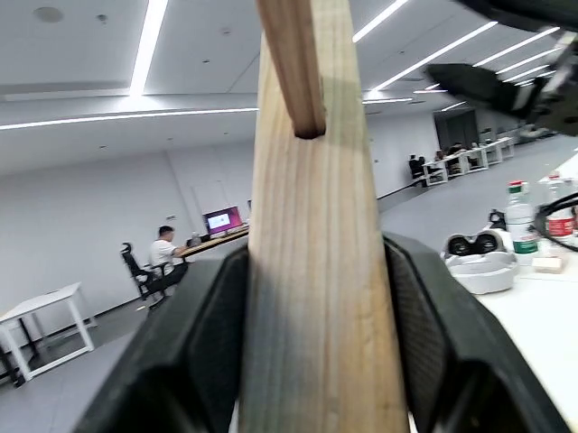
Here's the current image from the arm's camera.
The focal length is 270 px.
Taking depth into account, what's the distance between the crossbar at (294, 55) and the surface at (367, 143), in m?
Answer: Looks like 0.038 m.
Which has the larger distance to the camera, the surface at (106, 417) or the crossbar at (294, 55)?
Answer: The crossbar at (294, 55) is more distant.
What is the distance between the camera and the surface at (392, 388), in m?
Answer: Estimated at 0.065 m.
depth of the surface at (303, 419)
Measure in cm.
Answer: 6.5 cm.
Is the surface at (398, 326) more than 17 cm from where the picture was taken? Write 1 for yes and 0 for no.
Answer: 0
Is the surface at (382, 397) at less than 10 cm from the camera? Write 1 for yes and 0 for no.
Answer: 1
